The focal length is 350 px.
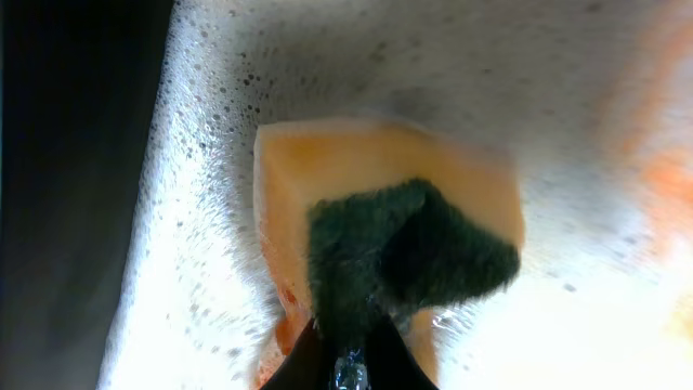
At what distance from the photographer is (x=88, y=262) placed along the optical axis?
9.9 centimetres

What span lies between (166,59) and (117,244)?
0.054m

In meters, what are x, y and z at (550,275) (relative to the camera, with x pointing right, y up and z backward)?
(0.058, -0.023, -0.100)

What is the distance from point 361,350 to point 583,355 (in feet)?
0.247

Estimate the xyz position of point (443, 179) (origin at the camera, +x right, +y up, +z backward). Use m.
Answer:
(0.023, 0.004, -0.085)

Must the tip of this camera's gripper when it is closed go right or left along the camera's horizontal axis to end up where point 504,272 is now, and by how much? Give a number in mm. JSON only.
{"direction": "right", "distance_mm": 44}

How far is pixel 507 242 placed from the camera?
0.094 meters

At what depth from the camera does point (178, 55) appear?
0.081 meters

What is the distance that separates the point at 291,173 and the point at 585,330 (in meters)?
0.097

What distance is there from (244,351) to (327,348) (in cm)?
4.9

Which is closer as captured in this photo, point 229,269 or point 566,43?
point 566,43

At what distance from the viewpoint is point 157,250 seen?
99 mm

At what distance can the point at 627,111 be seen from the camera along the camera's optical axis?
85 mm

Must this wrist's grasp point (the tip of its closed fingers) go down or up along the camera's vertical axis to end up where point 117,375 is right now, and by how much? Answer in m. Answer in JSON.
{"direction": "down", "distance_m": 0.024}

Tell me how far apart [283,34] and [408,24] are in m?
0.029

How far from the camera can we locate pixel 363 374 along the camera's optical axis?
77mm

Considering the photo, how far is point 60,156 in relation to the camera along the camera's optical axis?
0.087m

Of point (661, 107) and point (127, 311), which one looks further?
point (127, 311)

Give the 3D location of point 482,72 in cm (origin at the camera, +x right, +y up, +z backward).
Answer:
(3.2, 3.0, -8.4)

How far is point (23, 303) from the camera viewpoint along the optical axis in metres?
0.096

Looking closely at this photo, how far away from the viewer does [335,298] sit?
77 mm

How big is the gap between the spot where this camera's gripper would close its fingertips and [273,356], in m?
0.031

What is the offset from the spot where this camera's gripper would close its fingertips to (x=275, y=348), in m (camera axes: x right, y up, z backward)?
(-0.022, -0.013, -0.012)
